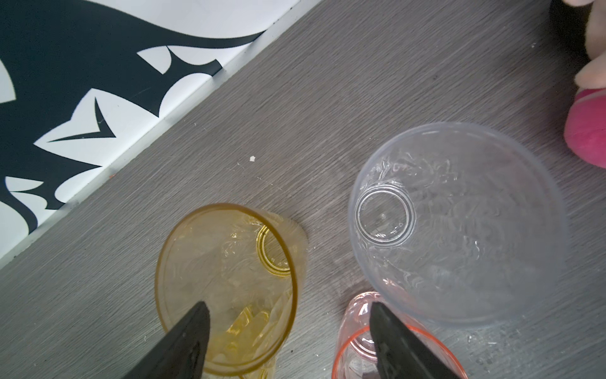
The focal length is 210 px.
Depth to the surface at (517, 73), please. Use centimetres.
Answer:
21.1 cm.
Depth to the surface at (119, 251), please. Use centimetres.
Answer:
30.2 cm.
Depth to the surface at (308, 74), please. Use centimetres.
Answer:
26.2 cm.
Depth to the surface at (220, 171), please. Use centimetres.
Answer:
27.7 cm.
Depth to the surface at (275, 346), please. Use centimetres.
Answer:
10.6 cm.
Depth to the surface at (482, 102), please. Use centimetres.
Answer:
21.6 cm.
